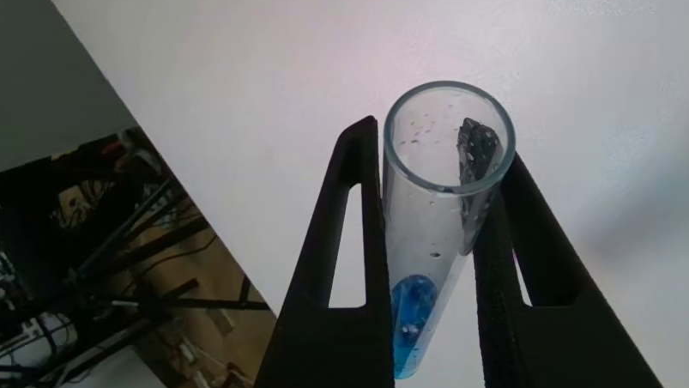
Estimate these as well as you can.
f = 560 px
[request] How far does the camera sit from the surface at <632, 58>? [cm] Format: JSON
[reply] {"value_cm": 21.9}
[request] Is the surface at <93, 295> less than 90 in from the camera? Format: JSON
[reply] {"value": true}
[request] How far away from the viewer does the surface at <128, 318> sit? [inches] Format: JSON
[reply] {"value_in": 102.2}
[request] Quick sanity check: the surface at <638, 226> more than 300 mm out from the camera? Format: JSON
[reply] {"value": false}
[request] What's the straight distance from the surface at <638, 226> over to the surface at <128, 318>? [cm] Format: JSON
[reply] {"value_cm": 265.5}
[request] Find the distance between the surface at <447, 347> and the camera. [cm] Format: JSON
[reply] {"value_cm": 35.4}
